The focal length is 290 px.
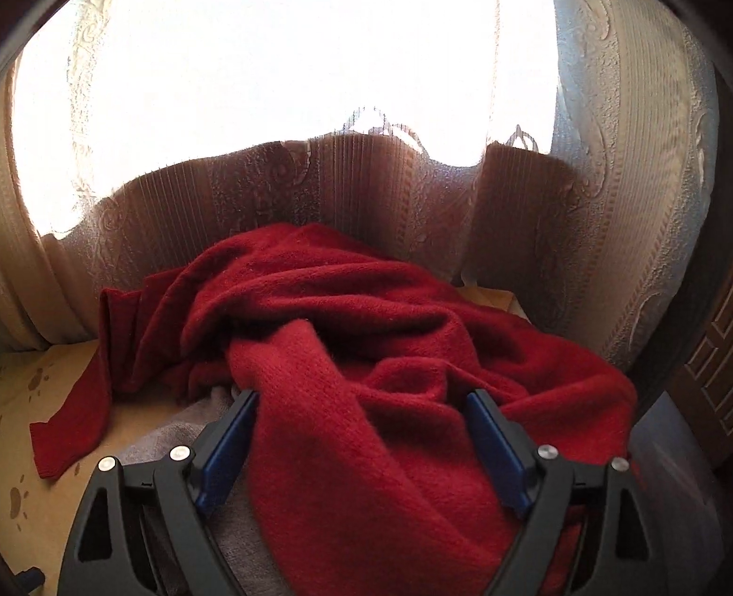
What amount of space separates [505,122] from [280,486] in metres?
0.316

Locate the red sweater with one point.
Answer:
(369, 370)

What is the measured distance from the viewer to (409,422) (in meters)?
0.089

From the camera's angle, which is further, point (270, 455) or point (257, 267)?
point (257, 267)

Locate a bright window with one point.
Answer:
(275, 65)

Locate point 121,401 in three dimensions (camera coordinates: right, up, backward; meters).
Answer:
(-0.219, -0.088, -0.175)

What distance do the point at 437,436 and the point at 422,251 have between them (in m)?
0.207

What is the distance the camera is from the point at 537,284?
33.1 cm

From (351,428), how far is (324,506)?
25mm

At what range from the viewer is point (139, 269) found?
0.739 feet

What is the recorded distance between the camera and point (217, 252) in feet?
0.615

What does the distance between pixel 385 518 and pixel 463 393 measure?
0.061 meters

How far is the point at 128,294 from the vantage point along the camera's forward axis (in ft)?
0.590

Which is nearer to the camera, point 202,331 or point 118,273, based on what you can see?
point 202,331

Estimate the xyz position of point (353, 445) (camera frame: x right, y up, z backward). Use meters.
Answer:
(-0.004, -0.041, -0.073)

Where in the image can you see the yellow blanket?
(26, 464)

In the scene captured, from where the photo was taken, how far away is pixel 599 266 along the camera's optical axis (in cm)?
24.8

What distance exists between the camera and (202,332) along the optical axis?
156 mm

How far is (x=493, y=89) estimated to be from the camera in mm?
188

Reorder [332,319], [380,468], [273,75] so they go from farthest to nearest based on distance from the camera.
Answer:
[273,75]
[332,319]
[380,468]
